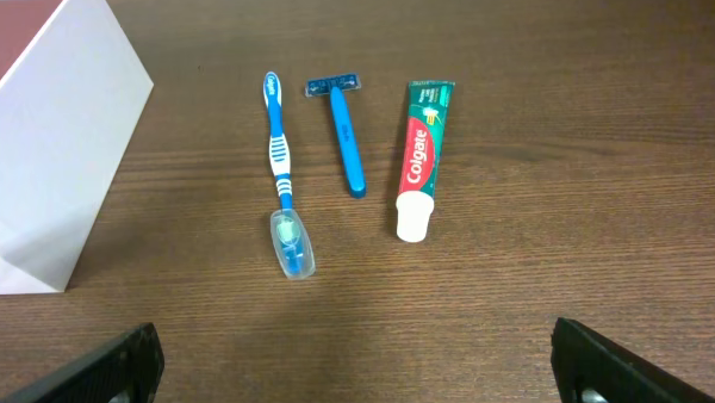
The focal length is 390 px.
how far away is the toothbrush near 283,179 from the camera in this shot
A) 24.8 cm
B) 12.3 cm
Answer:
A
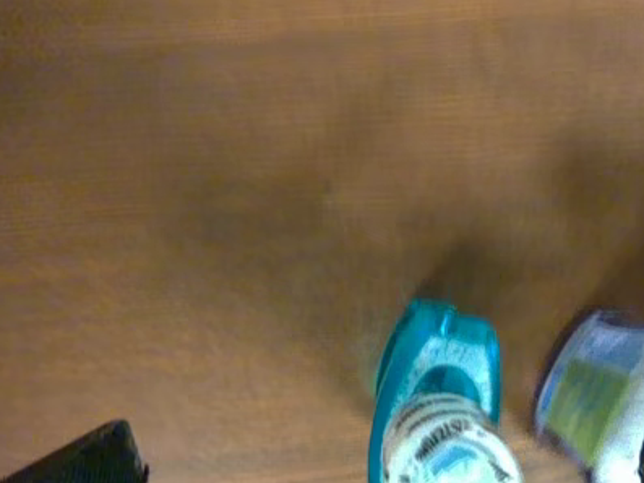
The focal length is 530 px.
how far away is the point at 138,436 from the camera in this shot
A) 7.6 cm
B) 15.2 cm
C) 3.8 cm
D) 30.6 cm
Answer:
D
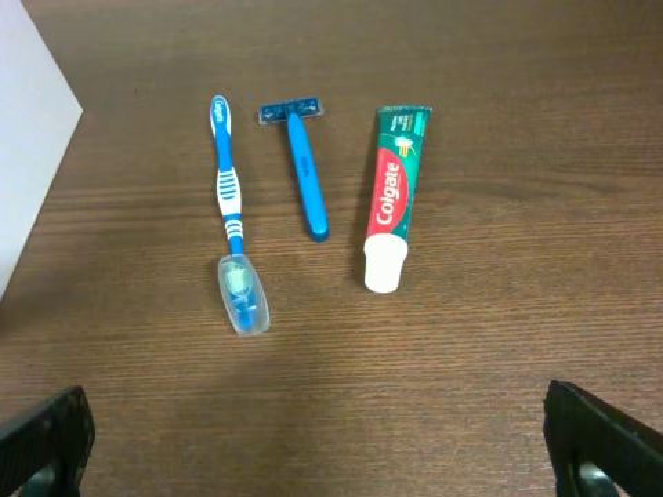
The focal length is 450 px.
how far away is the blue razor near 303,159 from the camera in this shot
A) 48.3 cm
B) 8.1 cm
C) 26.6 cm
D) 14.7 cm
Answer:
C
